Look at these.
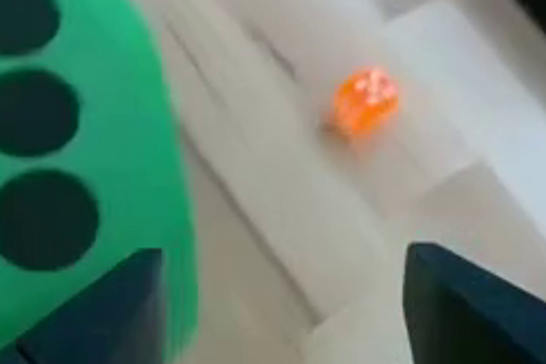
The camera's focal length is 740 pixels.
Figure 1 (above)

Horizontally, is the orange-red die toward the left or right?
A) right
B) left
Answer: A) right
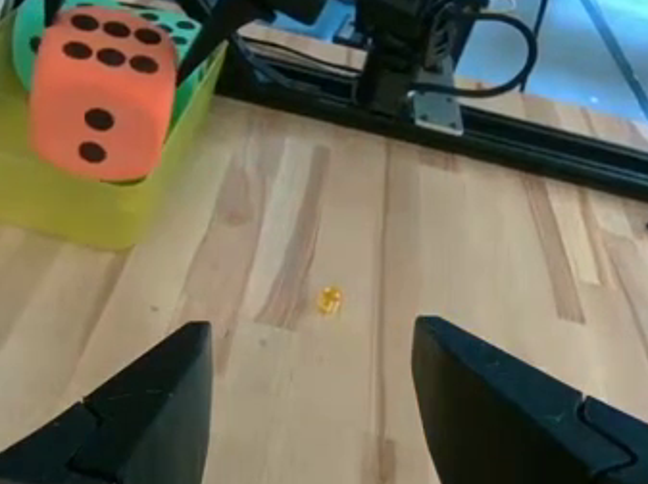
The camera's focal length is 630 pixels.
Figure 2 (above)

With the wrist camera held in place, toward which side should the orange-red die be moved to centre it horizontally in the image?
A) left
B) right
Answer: B) right
